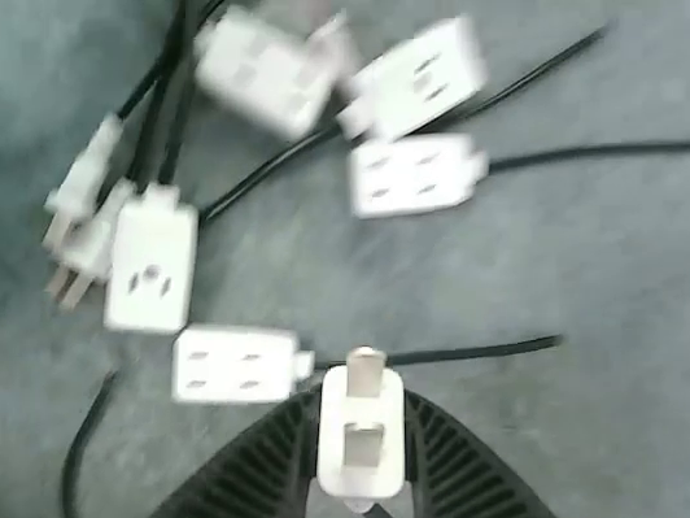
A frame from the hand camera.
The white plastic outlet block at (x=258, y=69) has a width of 3.7 cm.
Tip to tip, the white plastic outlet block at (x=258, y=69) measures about 5.5 cm.
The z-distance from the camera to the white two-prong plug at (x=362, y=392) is 12.4 cm.
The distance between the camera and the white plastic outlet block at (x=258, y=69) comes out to 23.5 cm.
